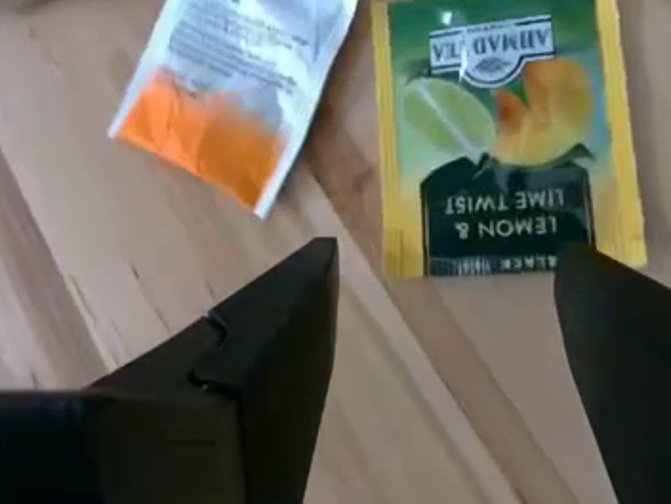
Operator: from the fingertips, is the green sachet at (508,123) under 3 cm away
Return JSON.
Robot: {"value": false}
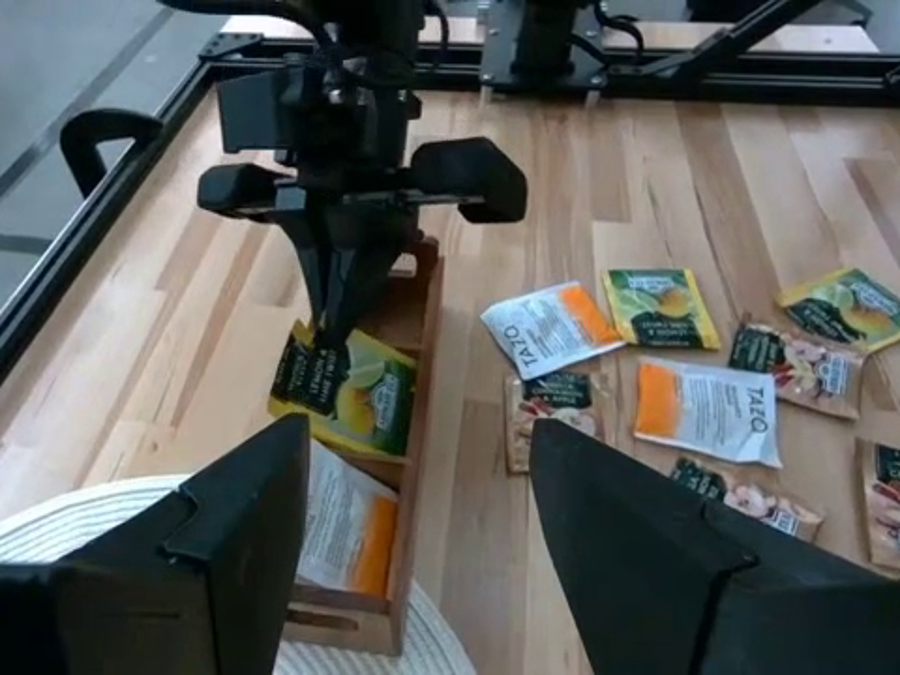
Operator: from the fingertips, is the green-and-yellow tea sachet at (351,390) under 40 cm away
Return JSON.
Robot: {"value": true}
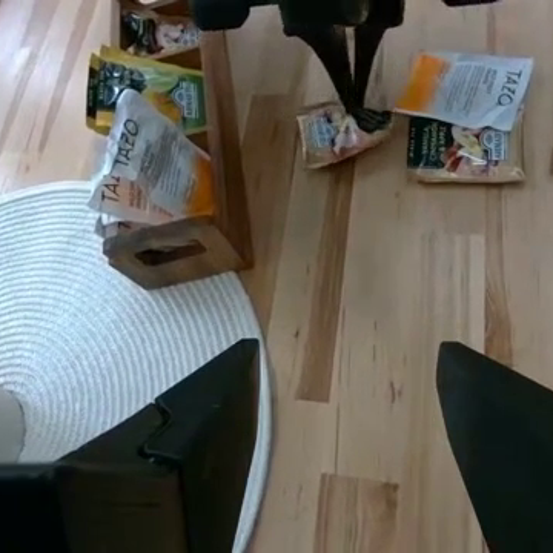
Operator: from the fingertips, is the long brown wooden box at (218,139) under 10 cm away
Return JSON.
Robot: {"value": false}
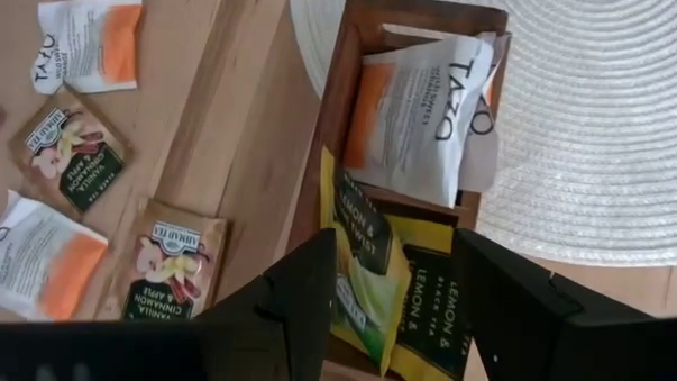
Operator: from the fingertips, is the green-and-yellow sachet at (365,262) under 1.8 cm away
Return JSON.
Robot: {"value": false}
